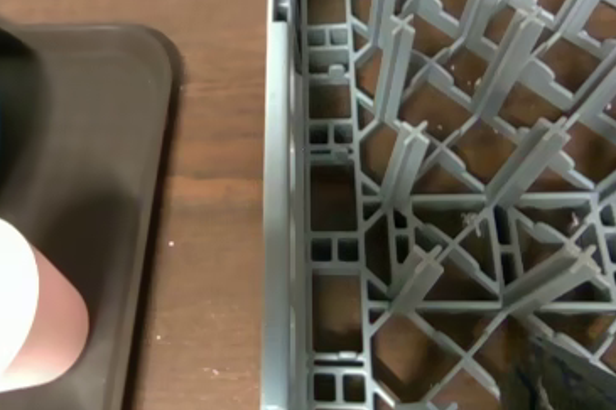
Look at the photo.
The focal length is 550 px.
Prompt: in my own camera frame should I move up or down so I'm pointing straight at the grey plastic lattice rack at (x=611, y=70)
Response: Up.

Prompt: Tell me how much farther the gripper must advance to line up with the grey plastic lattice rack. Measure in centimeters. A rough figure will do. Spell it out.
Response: Nineteen centimetres.

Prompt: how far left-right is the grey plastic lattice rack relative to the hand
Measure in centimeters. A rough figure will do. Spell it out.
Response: Right: eighteen centimetres.

